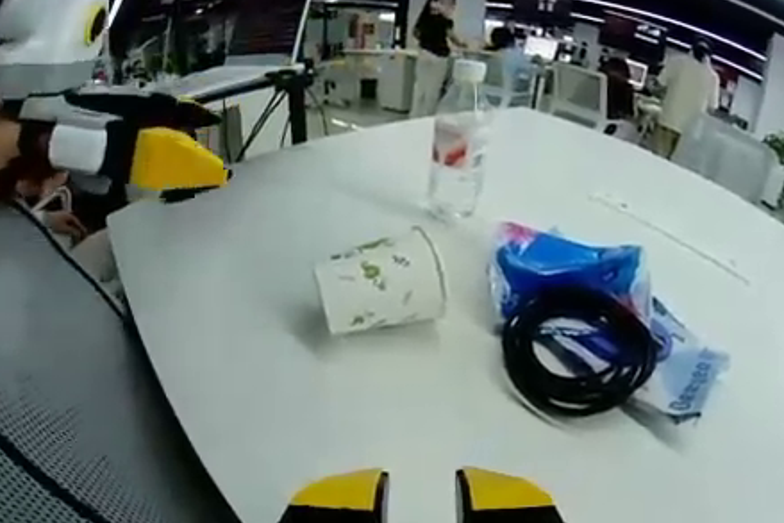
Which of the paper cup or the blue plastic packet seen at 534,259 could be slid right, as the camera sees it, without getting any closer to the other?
the blue plastic packet
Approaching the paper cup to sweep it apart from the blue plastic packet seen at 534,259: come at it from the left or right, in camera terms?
right
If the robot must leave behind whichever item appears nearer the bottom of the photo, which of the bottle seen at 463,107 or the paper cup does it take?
the bottle
